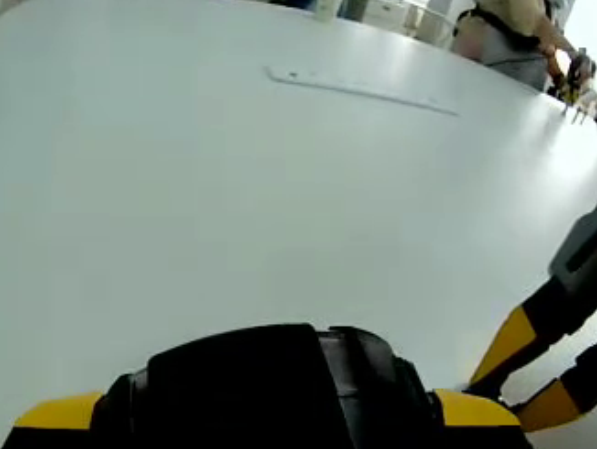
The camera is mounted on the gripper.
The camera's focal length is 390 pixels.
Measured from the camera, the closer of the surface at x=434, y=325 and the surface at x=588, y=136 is the surface at x=434, y=325.
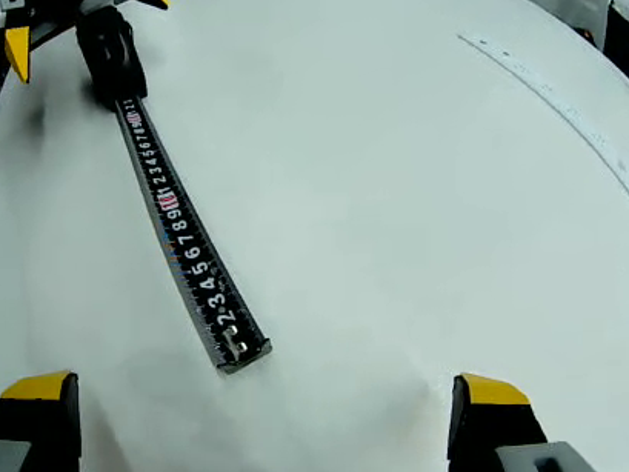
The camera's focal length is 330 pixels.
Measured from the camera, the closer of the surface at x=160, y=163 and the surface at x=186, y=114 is the surface at x=160, y=163.
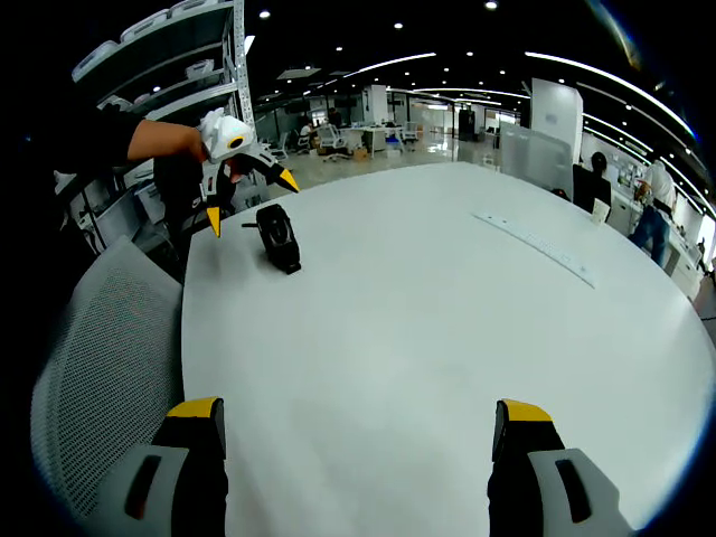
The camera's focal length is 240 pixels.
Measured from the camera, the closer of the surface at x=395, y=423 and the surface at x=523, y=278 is the surface at x=395, y=423.
